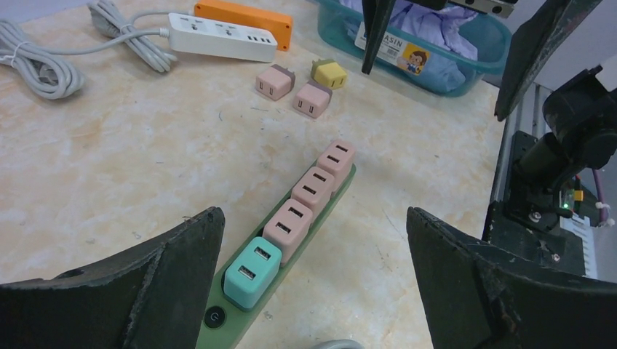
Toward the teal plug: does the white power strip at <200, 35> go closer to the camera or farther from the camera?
Closer.

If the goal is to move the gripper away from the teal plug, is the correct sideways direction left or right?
Right.

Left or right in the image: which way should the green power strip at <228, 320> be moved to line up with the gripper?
Right.

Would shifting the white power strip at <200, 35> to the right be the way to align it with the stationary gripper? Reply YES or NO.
YES.

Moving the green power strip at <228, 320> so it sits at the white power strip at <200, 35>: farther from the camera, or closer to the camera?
Farther.

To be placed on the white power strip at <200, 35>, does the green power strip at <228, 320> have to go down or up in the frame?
Up.

